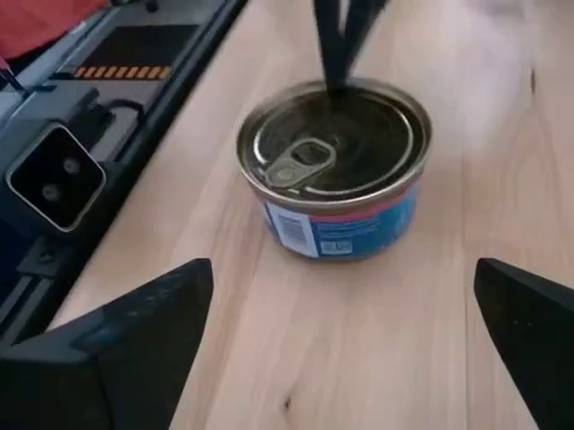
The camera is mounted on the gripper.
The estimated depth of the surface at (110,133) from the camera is 0.262 metres.
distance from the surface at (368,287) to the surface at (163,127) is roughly 0.182 metres
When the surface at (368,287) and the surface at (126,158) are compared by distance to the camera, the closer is the surface at (368,287).
